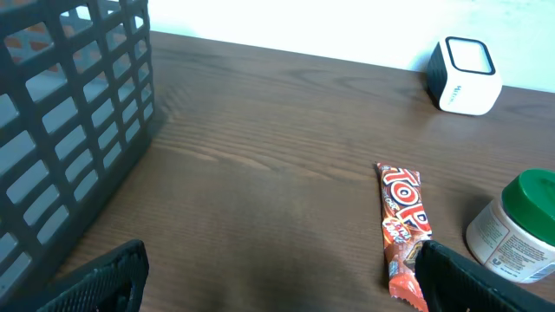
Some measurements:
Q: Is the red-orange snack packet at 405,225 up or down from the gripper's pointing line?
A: down
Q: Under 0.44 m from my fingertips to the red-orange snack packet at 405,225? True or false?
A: true
